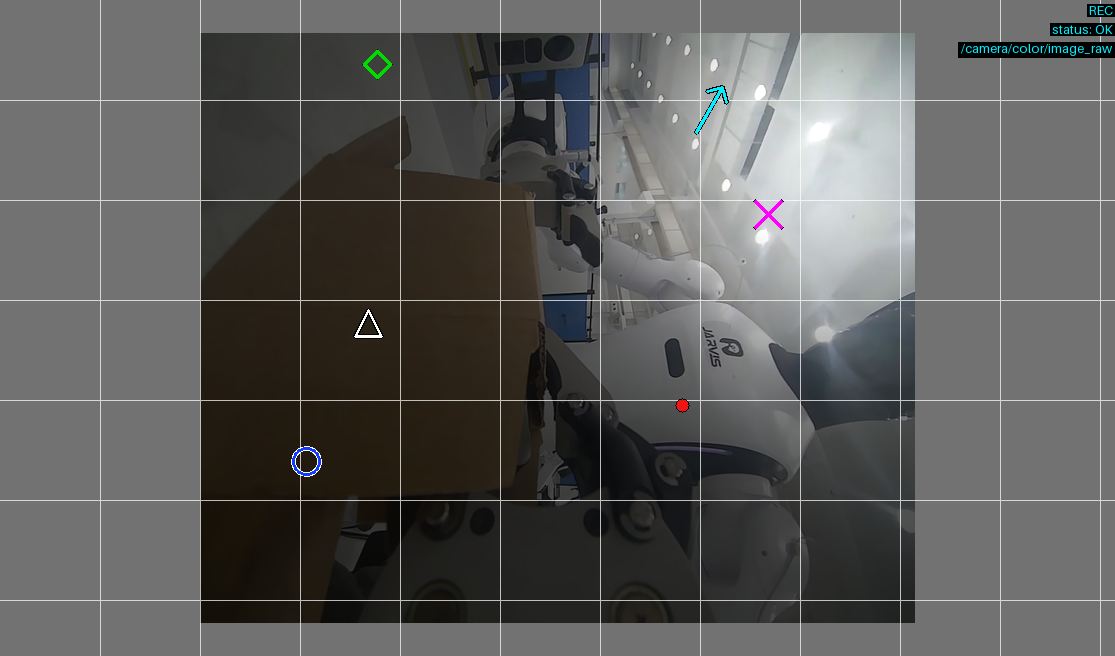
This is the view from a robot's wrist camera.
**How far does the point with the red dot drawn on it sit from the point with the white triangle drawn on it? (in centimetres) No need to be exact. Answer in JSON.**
{"result_cm": 41}

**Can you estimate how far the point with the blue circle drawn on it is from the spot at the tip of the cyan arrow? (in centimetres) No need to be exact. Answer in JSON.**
{"result_cm": 665}

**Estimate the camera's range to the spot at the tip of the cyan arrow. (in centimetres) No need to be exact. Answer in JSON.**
{"result_cm": 416}

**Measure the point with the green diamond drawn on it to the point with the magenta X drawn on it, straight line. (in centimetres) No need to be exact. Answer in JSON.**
{"result_cm": 539}

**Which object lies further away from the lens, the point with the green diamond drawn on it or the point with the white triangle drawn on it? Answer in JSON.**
{"result": "point with the green diamond drawn on it"}

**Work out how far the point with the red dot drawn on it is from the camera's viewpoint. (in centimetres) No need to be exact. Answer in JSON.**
{"result_cm": 37}

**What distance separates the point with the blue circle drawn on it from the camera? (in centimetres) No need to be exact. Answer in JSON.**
{"result_cm": 4}

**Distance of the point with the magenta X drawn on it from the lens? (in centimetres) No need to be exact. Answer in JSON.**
{"result_cm": 394}

